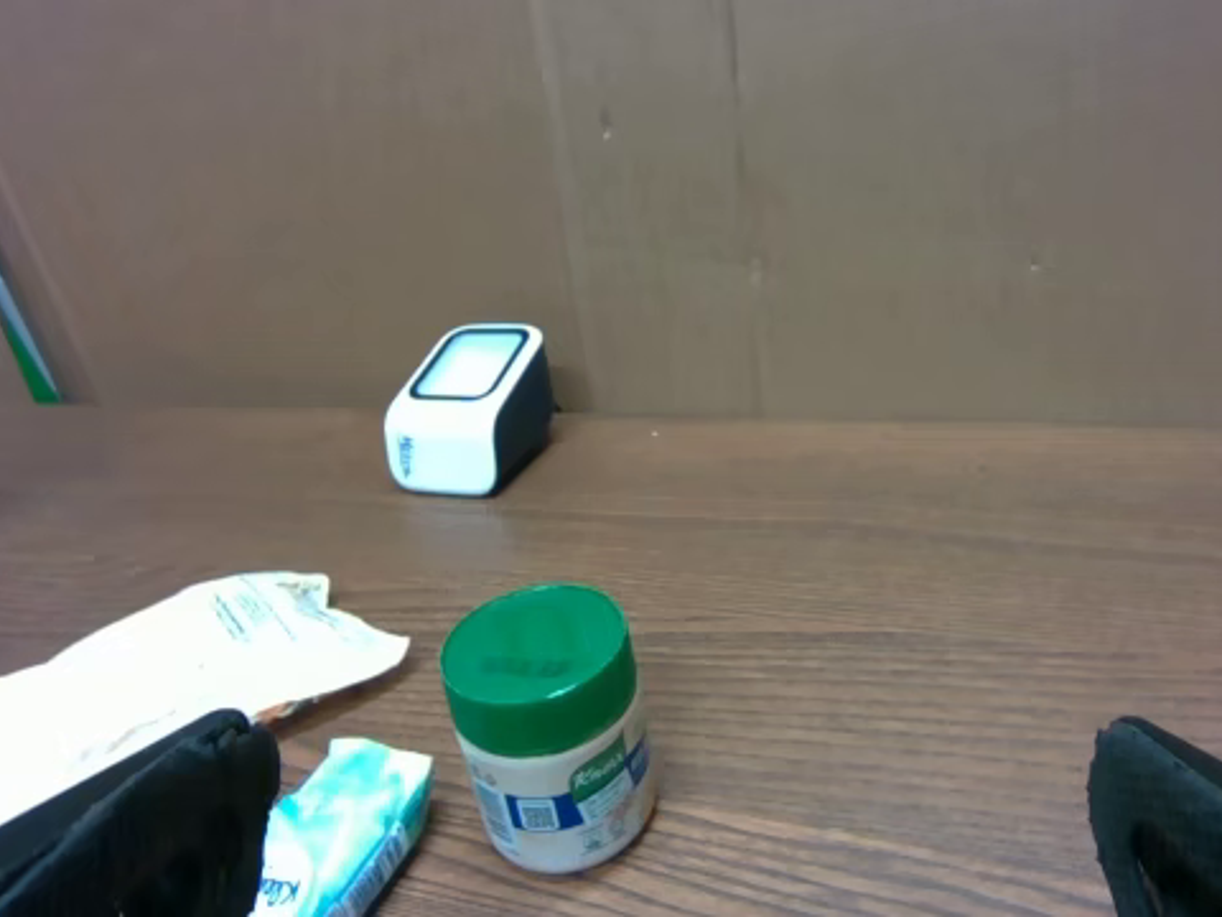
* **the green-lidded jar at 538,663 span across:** 2.4 in
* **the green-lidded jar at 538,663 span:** 3.9 in
